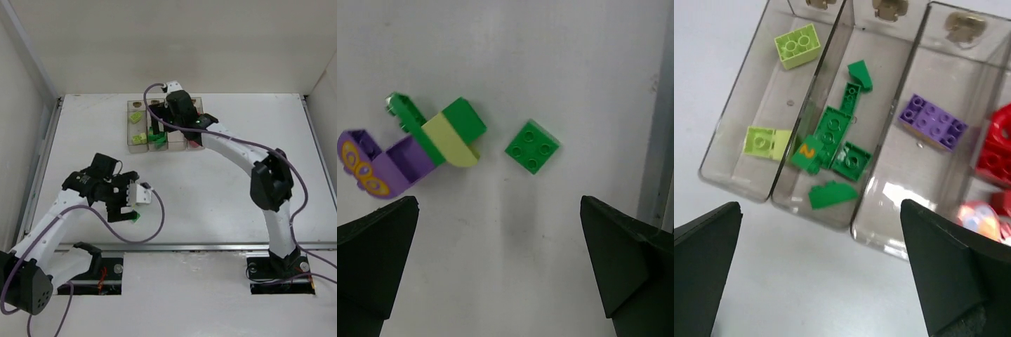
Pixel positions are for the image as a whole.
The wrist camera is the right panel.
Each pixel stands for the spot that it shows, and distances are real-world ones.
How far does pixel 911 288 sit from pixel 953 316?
0.22 meters

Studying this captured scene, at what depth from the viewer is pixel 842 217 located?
0.30 m

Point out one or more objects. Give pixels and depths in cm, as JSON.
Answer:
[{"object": "containers", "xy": [808, 107], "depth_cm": 26.9}]

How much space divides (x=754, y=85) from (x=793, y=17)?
4.22 inches

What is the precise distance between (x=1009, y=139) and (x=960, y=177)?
0.255 feet

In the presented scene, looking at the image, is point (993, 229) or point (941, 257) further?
point (993, 229)

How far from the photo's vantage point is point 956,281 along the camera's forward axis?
85 mm

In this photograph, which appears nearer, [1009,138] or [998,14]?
[1009,138]

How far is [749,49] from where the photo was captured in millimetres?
278

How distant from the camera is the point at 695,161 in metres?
0.33

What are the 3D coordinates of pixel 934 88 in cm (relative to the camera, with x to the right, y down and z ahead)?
(10.2, -8.8, 31.1)

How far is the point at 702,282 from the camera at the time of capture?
0.338ft

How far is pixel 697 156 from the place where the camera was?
33.0 centimetres

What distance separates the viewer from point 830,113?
1.017 ft

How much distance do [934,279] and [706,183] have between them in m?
0.30

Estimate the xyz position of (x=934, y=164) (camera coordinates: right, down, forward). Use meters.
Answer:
(0.098, -0.005, 0.300)

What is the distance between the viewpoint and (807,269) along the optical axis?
0.30 m

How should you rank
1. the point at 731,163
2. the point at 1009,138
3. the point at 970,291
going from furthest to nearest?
the point at 731,163, the point at 1009,138, the point at 970,291
